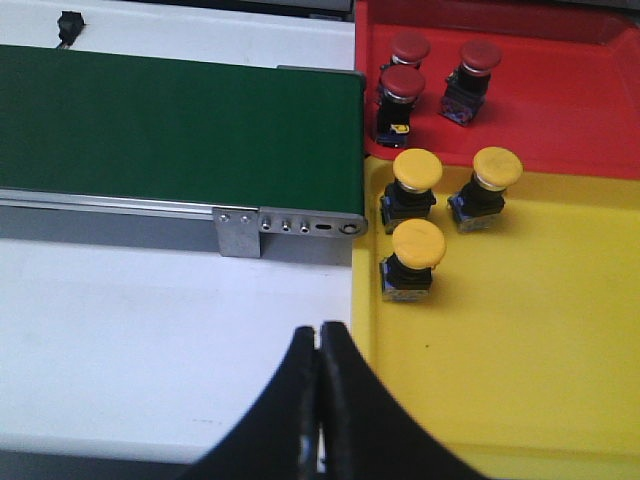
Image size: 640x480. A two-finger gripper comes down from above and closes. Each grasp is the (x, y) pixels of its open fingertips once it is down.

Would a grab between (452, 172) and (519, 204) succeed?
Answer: Yes

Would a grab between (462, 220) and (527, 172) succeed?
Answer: Yes

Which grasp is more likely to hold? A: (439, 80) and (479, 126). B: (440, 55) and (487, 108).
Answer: B

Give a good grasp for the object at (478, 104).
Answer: [[441, 69], [501, 88]]

